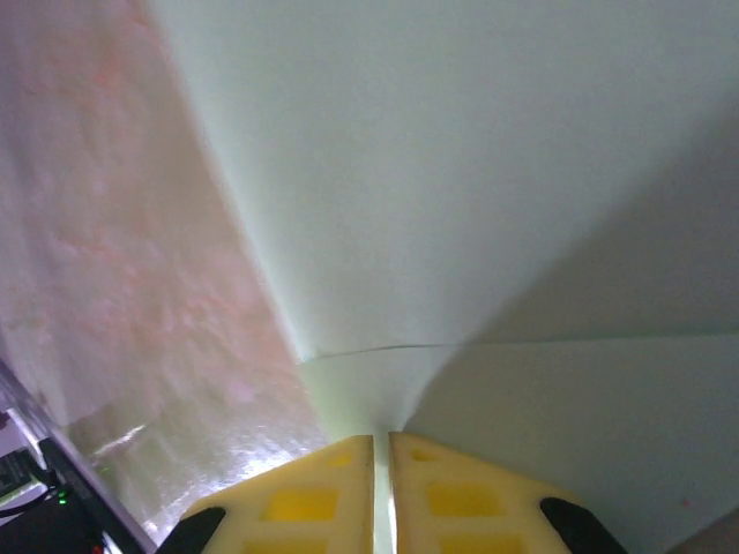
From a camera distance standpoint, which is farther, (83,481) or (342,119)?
(83,481)

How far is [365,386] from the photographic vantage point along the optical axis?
94mm

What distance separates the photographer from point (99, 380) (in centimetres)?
23.4

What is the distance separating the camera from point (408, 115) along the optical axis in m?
0.067

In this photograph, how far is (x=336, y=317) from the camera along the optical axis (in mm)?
93

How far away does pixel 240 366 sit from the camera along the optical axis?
0.416 ft

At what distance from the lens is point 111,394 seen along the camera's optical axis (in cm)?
23.0

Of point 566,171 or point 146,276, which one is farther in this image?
point 146,276

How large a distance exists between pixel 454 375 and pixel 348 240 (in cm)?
3.1

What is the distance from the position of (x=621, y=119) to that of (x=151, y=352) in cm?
17.1

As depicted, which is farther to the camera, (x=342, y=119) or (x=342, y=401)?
(x=342, y=401)

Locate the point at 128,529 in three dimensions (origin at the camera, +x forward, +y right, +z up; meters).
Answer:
(0.310, -0.170, -0.175)

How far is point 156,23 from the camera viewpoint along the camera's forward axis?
0.332 ft

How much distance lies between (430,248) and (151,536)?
11.80 inches

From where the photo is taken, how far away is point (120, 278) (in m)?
0.167

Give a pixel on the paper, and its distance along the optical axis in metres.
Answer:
(439, 172), 0.067 metres

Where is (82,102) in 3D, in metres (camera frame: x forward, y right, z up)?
(0.140, -0.091, 0.055)

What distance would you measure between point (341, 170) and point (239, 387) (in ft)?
0.263
